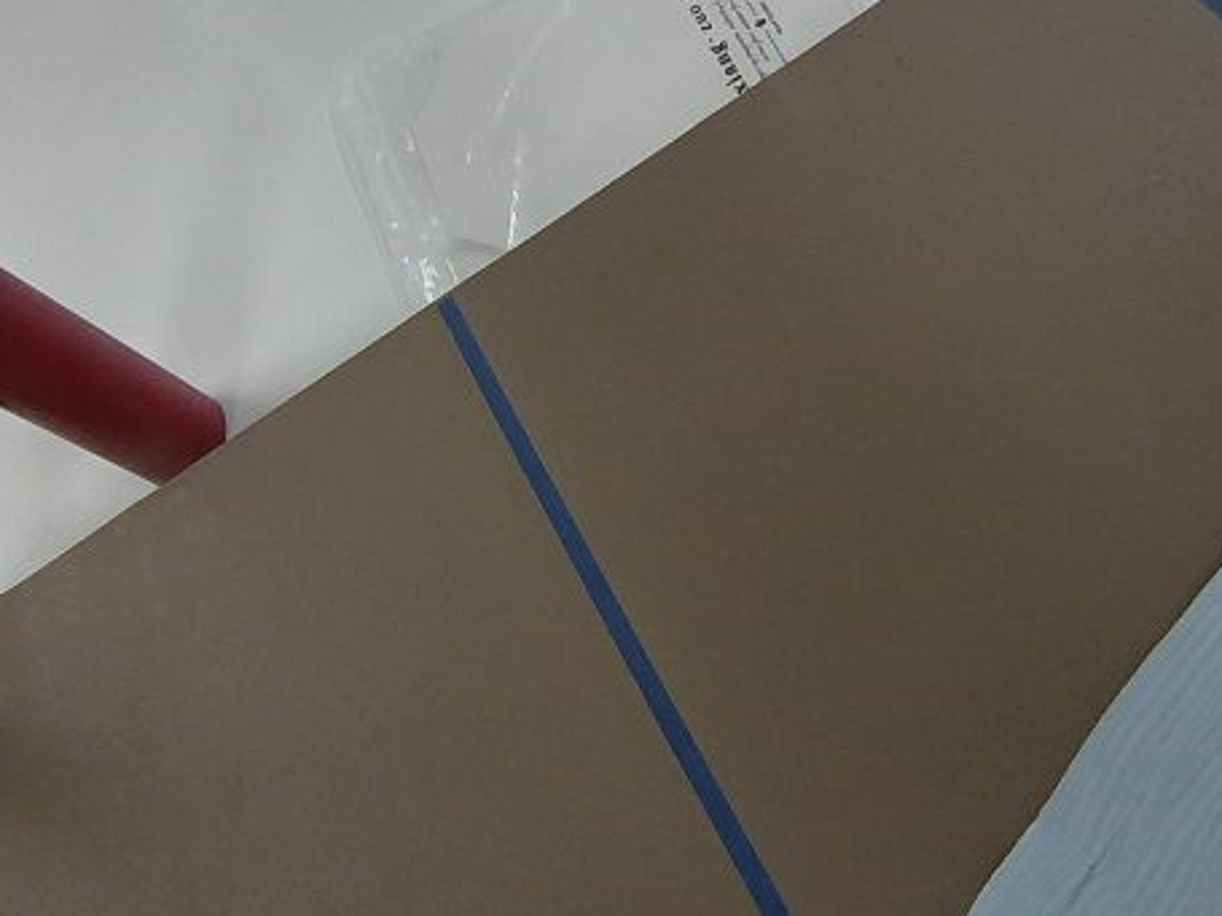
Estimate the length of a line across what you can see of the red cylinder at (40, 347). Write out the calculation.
Actual size ~ 6.1 cm
Edge pixels: (11, 409), (61, 305)
Apparent size = sqrt((61 - 11)**2 + (409 - 305)**2) = 115 px
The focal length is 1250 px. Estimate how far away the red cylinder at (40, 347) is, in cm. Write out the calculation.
Distance = focal length * actual size / apparent size = 1250 * 6.1 / 115 = 66.3 cm
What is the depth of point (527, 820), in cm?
53.6
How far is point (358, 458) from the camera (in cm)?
63.5
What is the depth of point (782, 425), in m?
0.577
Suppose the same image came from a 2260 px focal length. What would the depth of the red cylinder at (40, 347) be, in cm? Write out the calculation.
Distance = focal length * actual size / apparent size = 2260 * 6.1 / 115 = 119.9 cm
